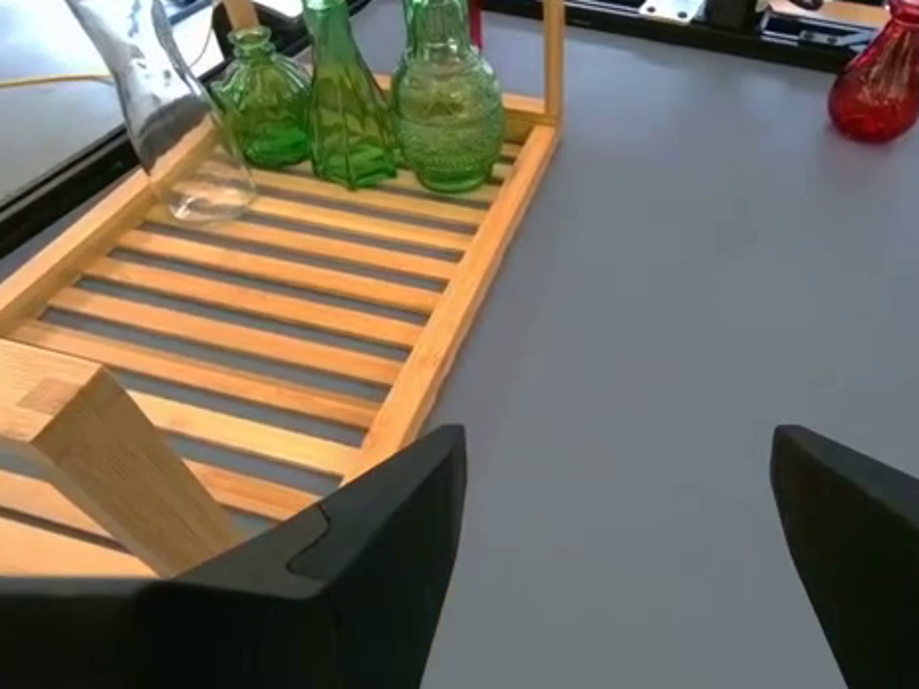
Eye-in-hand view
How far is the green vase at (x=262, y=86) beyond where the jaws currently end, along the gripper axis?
It's 0.358 metres.
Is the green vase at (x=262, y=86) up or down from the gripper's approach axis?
It's up.
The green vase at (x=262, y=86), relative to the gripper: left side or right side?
The answer is left.
